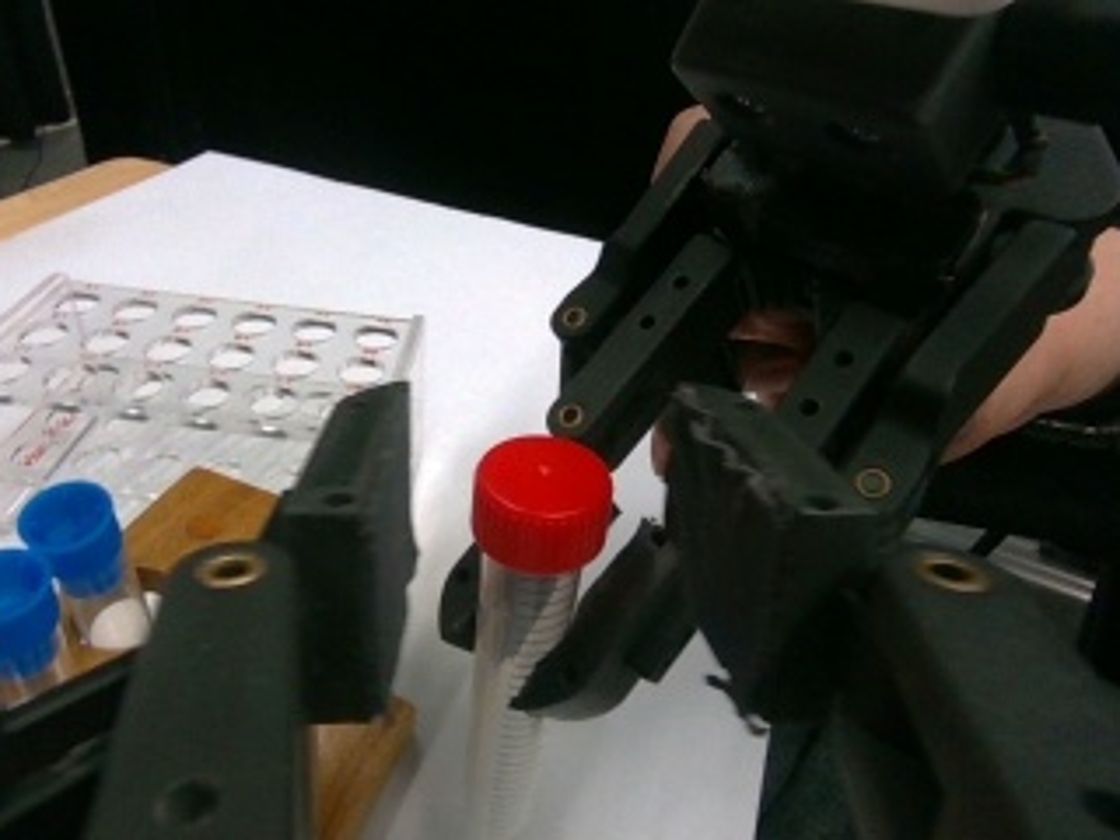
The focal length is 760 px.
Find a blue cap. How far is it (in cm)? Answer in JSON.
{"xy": [68, 516], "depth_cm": 14.0}
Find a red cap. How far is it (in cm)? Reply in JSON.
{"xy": [540, 491], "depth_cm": 10.9}
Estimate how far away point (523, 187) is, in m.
1.03
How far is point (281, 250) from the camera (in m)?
0.50
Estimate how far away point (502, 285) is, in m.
0.48
